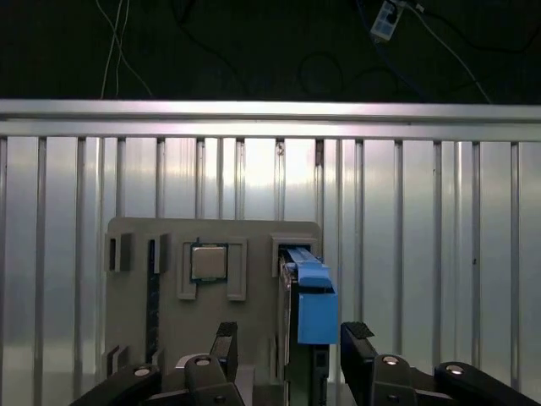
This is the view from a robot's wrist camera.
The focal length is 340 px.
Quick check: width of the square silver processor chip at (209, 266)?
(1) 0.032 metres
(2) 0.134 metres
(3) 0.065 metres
(1) 0.032 metres
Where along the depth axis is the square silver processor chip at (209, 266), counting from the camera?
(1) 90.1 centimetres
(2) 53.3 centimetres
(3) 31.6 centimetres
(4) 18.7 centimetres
(3) 31.6 centimetres
